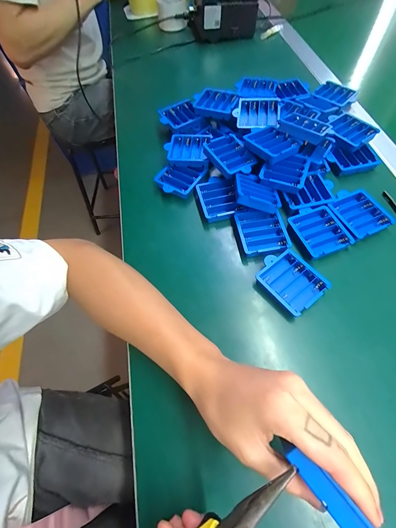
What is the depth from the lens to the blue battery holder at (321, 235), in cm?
34.6
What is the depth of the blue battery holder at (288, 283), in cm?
31.6
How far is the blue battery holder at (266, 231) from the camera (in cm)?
34.9
